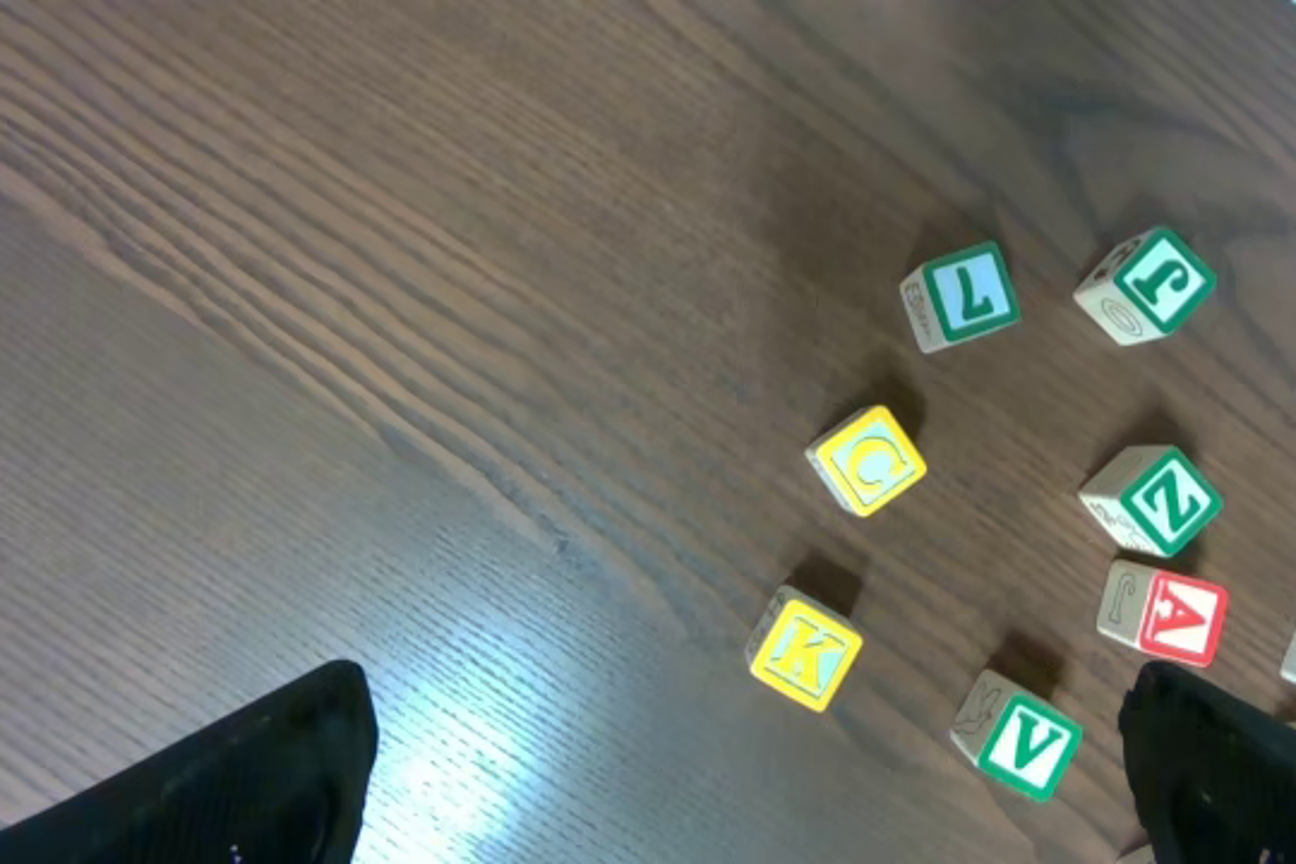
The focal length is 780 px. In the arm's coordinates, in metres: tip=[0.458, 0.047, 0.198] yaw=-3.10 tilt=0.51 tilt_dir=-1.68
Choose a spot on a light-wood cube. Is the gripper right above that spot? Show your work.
Light-wood cube: at (958, 289)
Where the gripper would land: (695, 548)
Gap right in the image ≈ 0.093 m
Gap up in the image ≈ 0.096 m
Image right, in the arm's axes = (cos(yaw), sin(yaw)) = (cos(-3.10), sin(-3.10)) = (-0.999, -0.042)
Image up, in the arm's axes = (-sin(yaw), cos(yaw)) = (0.042, -0.999)
Move = gap right · image right + gap up · image up = 0.093 · (-0.999, -0.042) + 0.096 · (0.042, -0.999) = (-0.089, -0.100) m
Goal = tip + move = (0.458, 0.047) + (-0.089, -0.100) = (0.369, -0.053) m
Length of the move = √((-0.089)² + (-0.100)²) = 0.134 m
Lined up (within 0.02 m)? 0.134 ≥ 0.02, so no
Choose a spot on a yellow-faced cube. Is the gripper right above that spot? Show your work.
Yellow-faced cube: at (867, 459)
Where the gripper would land: (695, 548)
Gap right in the image ≈ 0.059 m
Gap up in the image ≈ 0.035 m
Image right, in the arm's axes = (cos(yaw), sin(yaw)) = (cos(-3.10), sin(-3.10)) = (-0.999, -0.042)
Image up, in the arm's axes = (-sin(yaw), cos(yaw)) = (0.042, -0.999)
Move = gap right · image right + gap up · image up = 0.059 · (-0.999, -0.042) + 0.035 · (0.042, -0.999) = (-0.057, -0.037) m
Goal = tip + move = (0.458, 0.047) + (-0.057, -0.037) = (0.401, 0.010) m
Length of the move = √((-0.057)² + (-0.037)²) = 0.068 m
Lined up (within 0.02 m)? 0.068 ≥ 0.02, so no
